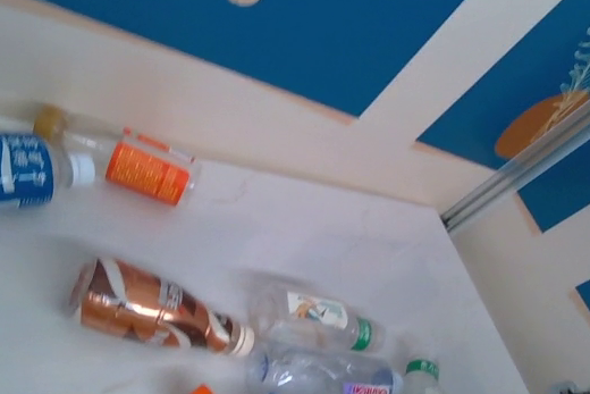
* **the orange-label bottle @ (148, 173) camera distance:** 0.445 m
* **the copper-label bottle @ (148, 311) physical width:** 0.051 m
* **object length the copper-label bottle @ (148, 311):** 0.163 m
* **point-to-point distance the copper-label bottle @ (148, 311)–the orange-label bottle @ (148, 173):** 0.157 m
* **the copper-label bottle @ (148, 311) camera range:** 0.358 m
